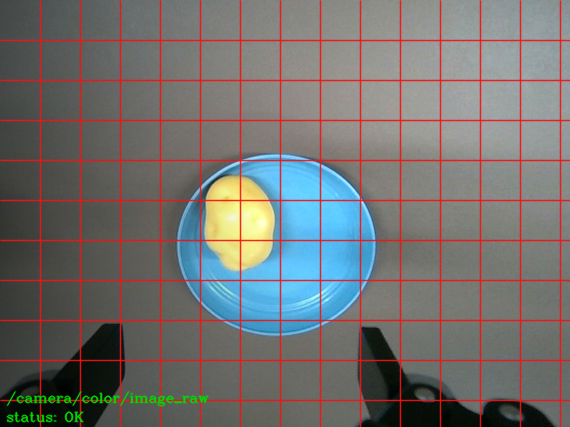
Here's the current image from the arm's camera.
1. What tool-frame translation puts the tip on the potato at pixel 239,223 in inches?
Move the gripper 0.6in to the left, 0.2in up and 8.0in forward.
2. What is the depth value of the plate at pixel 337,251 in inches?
I'd estimate 16.6in.
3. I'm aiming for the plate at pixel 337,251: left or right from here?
Hmm, right.
